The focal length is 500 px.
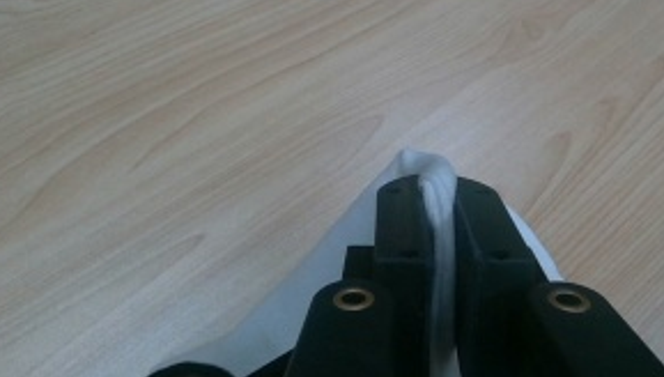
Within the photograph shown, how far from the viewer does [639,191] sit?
0.22 meters

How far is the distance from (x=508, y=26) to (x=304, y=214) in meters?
0.16

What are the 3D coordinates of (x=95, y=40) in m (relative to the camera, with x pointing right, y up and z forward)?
(-0.120, 0.076, 0.267)

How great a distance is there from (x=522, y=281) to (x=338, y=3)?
0.771 feet

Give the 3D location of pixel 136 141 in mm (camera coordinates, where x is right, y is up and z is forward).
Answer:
(-88, 22, 238)

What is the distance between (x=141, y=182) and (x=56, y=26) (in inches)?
4.30

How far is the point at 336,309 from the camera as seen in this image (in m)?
0.07

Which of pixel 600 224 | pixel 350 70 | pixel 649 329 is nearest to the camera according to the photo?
pixel 649 329

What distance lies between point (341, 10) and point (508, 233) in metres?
0.22

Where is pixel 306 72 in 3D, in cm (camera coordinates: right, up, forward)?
(-1.2, 5.9, 25.4)

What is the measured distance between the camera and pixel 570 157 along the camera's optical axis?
8.99 inches

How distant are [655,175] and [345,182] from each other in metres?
0.15

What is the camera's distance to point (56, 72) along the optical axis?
0.26 meters

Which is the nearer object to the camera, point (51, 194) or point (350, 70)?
point (51, 194)

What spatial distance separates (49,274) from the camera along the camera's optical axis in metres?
0.21

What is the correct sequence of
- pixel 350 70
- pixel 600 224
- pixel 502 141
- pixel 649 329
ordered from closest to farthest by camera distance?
pixel 649 329
pixel 600 224
pixel 502 141
pixel 350 70

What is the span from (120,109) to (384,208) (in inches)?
7.60

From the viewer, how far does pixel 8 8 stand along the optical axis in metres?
0.28

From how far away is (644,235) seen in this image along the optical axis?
209 mm

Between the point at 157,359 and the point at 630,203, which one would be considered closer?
the point at 157,359

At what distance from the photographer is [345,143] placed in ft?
0.77

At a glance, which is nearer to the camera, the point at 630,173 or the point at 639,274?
the point at 639,274

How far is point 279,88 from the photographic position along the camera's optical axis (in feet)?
0.82
